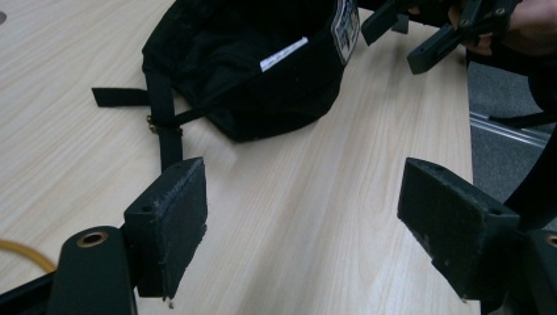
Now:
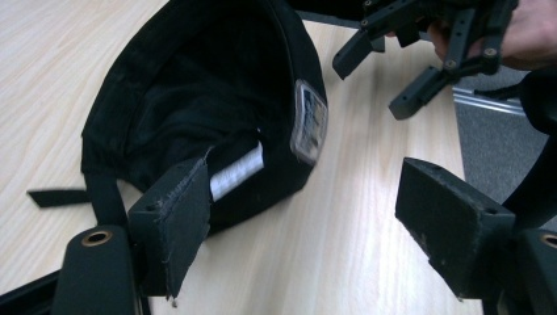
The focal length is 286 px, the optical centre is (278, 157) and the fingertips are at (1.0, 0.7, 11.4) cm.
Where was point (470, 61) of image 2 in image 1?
[483, 21]
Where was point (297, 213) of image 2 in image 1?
[318, 138]
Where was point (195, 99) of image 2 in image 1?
[238, 41]
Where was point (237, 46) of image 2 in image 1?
[279, 2]
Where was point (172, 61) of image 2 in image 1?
[223, 9]
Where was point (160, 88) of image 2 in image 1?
[207, 34]
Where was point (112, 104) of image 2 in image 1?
[168, 35]
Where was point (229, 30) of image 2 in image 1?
out of view
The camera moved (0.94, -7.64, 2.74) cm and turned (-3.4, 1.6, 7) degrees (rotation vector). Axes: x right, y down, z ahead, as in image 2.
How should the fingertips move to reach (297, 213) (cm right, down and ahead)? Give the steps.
In image 1: (318, 138)
Lens distortion: small
With the camera's turn undone = (318, 138) rotated by (3.4, -1.6, -7) degrees = (306, 117)
Shift in y = 117 − 213 = -96 px
Pixels from centre = 117 − 157 = -40 px
Depth = (focal length × move down − pixels from centre × move ahead) / shift = (286 × (-7.64) − (-40) × 2.74) / (-96) = (-2185.04 − (-109.6)) / (-96) = -2075.44 / (-96) = 21.6 cm
Right of the camera = (x − centre x) × depth / focal length = (297 − 278) × 21.6 / 286 = 1.4 cm
Down from the camera = (y − centre y) × depth / focal length = (213 − 157) × 21.6 / 286 = 4.2 cm
Offset = (right, down, depth) − fingertips = (1.4, 4.2, 21.6) − (1.0, 0.7, 11.4) = (0.4, 3.5, 10.2) cm
Between the fingers? no
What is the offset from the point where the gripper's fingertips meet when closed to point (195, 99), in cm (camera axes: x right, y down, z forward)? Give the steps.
In image 1: (238, 41)
Lens distortion: small
With the camera's turn undone = (238, 41) rotated by (3.4, -1.6, -7) degrees = (213, 27)
Shift in y = 27 − 99 = -72 px
Pixels from centre = 27 − 157 = -130 px
Depth = (focal length × move down − pixels from centre × move ahead) / shift = (286 × (-7.64) − (-130) × 2.74) / (-72) = (-2185.04 − (-356.2)) / (-72) = -1828.84 / (-72) = 25.4 cm
Right of the camera = (x − centre x) × depth / focal length = (195 − 278) × 25.4 / 286 = -7.4 cm
Down from the camera = (y − centre y) × depth / focal length = (99 − 157) × 25.4 / 286 = -5.2 cm
Offset = (right, down, depth) − fingertips = (-7.4, -5.2, 25.4) − (1.0, 0.7, 11.4) = (-8.4, -5.9, 14.0) cm
Between the fingers? no
